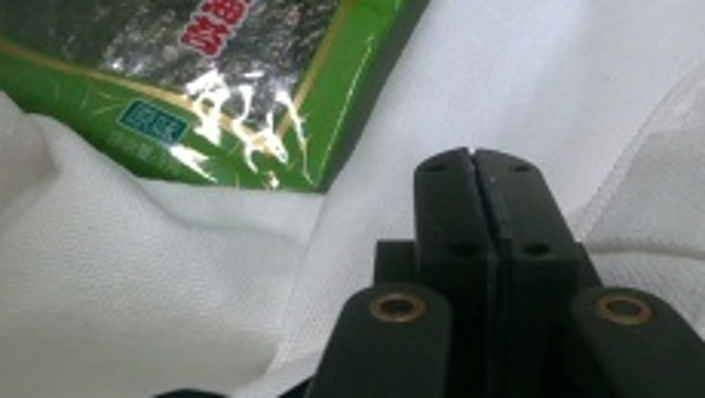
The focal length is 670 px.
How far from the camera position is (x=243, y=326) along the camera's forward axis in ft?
0.327

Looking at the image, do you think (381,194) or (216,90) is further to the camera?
(216,90)

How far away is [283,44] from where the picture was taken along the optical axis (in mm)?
159

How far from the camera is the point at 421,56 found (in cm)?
13.9

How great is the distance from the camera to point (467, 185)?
0.099 m

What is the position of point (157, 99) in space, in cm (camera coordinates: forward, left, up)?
(14.9, 4.1, 2.1)

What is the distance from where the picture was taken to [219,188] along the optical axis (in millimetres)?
140

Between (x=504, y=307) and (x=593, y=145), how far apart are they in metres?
0.068

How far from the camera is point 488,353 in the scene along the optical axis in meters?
0.081

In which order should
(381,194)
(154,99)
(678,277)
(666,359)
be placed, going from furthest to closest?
(154,99)
(381,194)
(678,277)
(666,359)

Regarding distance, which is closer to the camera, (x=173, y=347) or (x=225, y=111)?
(x=173, y=347)

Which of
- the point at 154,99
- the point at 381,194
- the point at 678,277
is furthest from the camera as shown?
the point at 154,99

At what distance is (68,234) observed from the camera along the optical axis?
0.361ft

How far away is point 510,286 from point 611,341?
1.5 cm

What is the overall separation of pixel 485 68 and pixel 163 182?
0.071 meters

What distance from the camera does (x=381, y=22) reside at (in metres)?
0.162

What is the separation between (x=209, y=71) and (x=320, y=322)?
0.236 feet

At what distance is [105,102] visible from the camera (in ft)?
0.484

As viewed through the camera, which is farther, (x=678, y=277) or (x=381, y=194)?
(x=381, y=194)

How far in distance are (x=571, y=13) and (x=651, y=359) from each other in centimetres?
10.6

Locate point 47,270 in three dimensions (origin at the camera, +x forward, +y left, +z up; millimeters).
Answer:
(108, 47, -11)

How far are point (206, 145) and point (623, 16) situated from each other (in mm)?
98

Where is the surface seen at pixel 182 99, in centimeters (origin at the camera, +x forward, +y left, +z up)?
(15.0, 3.6, 2.1)
